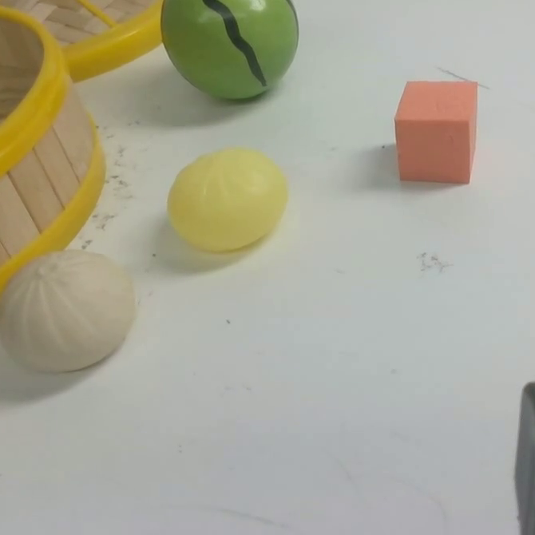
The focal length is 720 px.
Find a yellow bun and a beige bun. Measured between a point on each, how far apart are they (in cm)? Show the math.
Yellow bun: at (227, 197), depth ≈ 30.5 cm
Beige bun: at (65, 309), depth ≈ 27.1 cm
Difference in the image plane ≈ 7.1 cm
Depth difference = 30.5 - 27.1 = 3.4 cm
Total distance = sqrt(difference in the image plane^2 + depth difference^2) = sqrt(7.1^2 + 3.4^2) = 7.9 cm
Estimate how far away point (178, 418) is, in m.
0.265
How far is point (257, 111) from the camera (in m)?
0.412
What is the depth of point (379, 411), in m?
0.254
